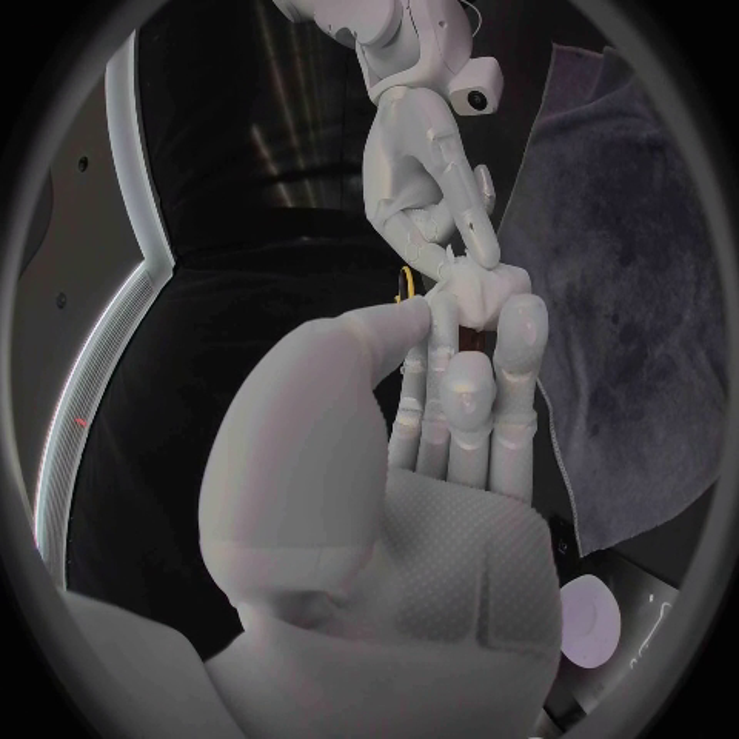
**What's the distance between the surface at (539,454) and the surface at (342,274)? Measure in meters. No need to be exact.**
My estimate is 1.02 m.

**Where along the depth axis is the surface at (307,265), counting from the camera? Measure in meters. No need to be exact.**
Its depth is about 1.03 m.

**Given the surface at (494,174) and the surface at (203,388), return the one farther from the camera.**
It would be the surface at (203,388).

**For this image, is the surface at (539,454) less than 0.4 m away from the camera? Answer yes or no.**
yes

**Is it the surface at (342,274) or the surface at (199,401) that's farther from the camera?**
The surface at (342,274) is more distant.

**Depth of the surface at (302,271) from the viewer? Measure in meters. No need to be exact.**
It's about 1.00 m away.

